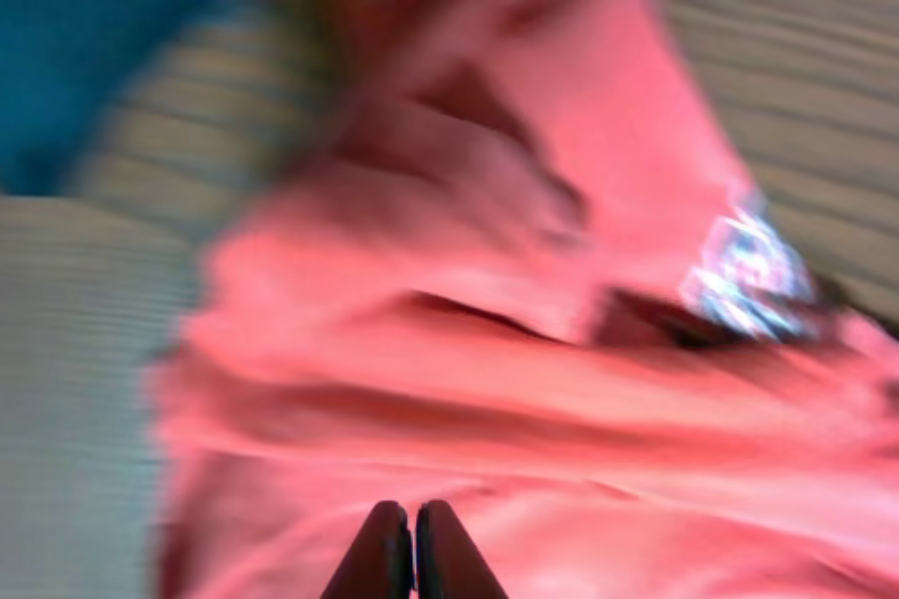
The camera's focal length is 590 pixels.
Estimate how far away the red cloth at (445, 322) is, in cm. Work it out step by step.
Real size ≈ 24.5 cm
Edge pixels: (183, 322), (871, 322)
Apparent size = 871 − 183 = 688 px
Distance = focal length × real size / apparent size = 590 × 24.5 / 688 = 21.0 cm
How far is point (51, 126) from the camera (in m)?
0.169
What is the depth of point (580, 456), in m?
0.203
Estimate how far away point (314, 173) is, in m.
0.175
